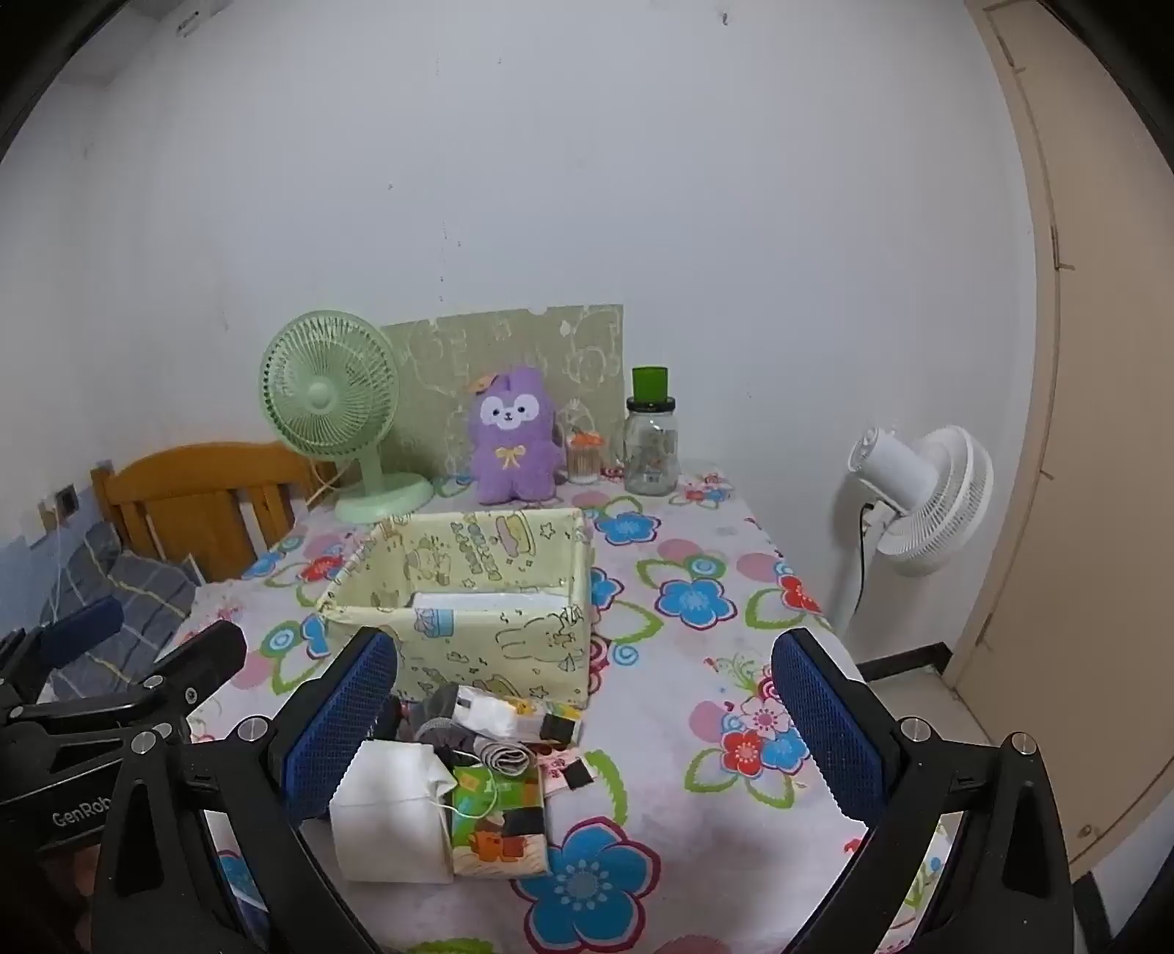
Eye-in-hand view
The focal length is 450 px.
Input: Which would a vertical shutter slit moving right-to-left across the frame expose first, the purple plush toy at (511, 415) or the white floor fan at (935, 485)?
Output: The white floor fan
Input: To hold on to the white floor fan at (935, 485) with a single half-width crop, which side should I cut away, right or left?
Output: Left
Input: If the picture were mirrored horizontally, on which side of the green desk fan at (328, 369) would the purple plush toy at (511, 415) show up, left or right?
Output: Left
